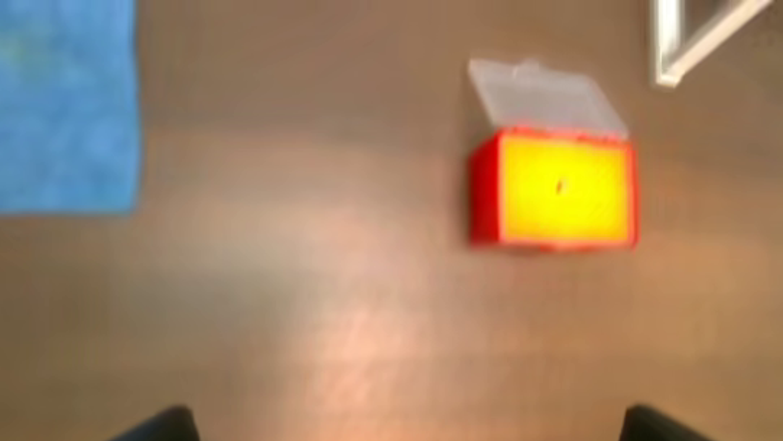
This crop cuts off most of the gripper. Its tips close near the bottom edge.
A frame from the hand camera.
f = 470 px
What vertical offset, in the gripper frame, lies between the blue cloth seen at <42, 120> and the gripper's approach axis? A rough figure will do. Up by 20 millimetres.
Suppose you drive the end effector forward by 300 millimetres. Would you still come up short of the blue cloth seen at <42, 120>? No.
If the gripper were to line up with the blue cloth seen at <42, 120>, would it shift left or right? Left.
